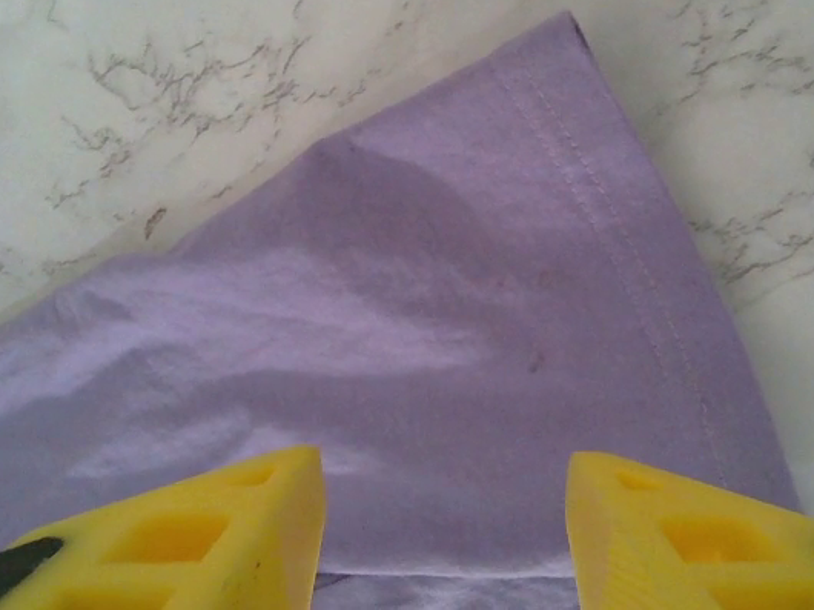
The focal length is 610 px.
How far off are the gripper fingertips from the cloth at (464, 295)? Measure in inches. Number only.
4
